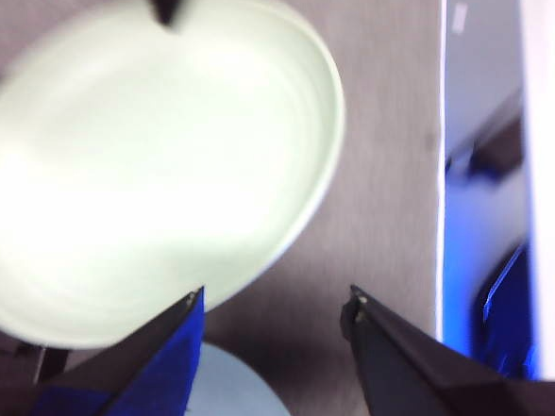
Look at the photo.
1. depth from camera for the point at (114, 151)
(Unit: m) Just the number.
0.265
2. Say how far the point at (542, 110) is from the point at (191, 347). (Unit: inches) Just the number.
10.8
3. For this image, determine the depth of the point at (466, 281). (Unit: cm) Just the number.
101.7
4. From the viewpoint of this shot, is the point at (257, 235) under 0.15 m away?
no
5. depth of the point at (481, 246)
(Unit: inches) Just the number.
40.7
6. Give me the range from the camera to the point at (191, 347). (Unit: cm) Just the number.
11.3
